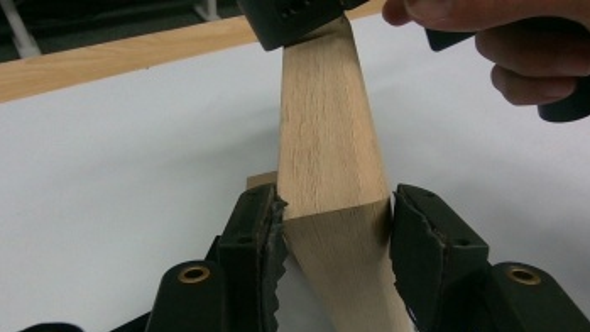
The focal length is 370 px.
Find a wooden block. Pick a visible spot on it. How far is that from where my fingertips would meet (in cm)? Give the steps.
Where the fingertips would meet: at (335, 224), depth ~ 11.2 cm
Wooden block: at (333, 190), depth ~ 9.3 cm
Forward = object depth - fingertip depth = 9.3 - 11.2 = -1.9 cm
Right of the fingertips ~ -0.2 cm
Down from the fingertips ~ -1.0 cm
Straight-line distance = sqrt(forward**2 + right**2 + down**2) = sqrt((-1.9)**2 + (-0.2)**2 + (-1.0)**2) = 2.2 cm
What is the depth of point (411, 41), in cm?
43.2
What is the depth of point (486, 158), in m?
0.303
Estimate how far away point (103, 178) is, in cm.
23.9
